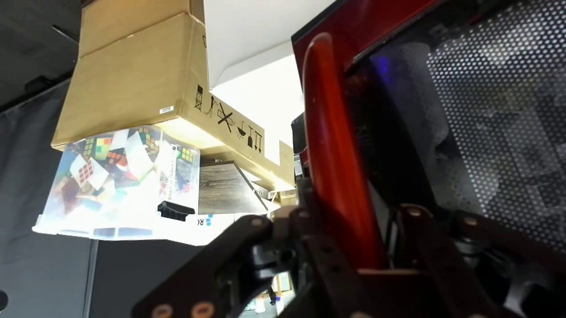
closest to cam between point [233, 137] and point [120, 270]? Answer in JSON. -> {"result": "point [233, 137]"}
Point [167, 17] is it farther from camera than point [288, 32]? Answer in JSON. -> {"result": true}
Tell me how far into the scene point [289, 177] sits, measured from the camera. (in m) Answer in JSON. -> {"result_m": 1.390}
What's the distance from my viewpoint to point [219, 200]? (in m) Answer in JSON. -> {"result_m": 1.229}
How far does point [120, 270] sit from point [219, 200]? (in m) Answer in JSON. -> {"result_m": 0.500}
distance point [167, 17] and point [233, 137]
(in m) Answer in JSON. -> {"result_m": 0.428}
